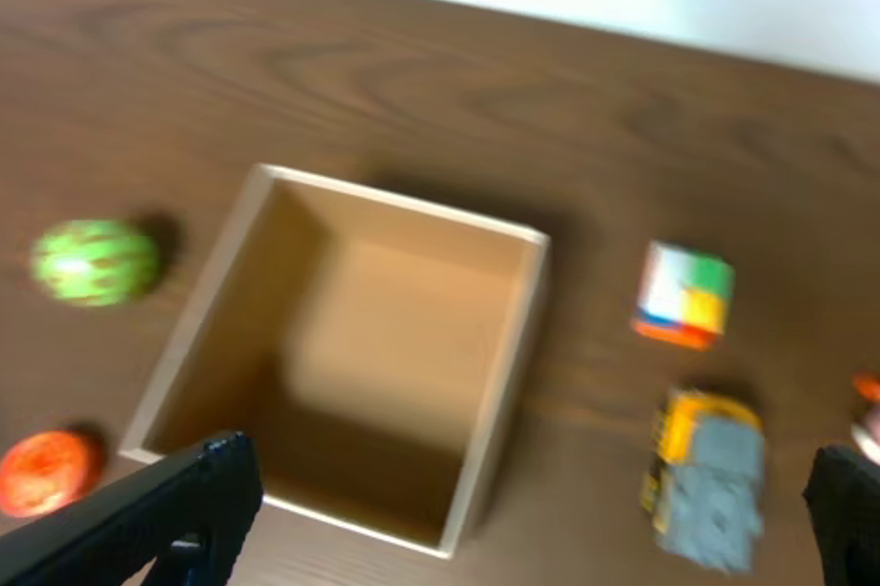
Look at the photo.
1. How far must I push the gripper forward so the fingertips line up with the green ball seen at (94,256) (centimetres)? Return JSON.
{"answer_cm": 29.7}
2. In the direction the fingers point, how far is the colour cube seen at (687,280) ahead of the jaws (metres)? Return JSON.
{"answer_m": 0.281}
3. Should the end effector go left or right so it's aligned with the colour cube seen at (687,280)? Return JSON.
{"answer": "right"}
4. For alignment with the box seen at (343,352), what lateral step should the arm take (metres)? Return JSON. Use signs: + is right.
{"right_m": -0.139}
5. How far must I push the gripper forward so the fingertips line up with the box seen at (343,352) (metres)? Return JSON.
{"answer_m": 0.295}
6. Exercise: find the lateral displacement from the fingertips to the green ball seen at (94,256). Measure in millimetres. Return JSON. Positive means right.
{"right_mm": -304}
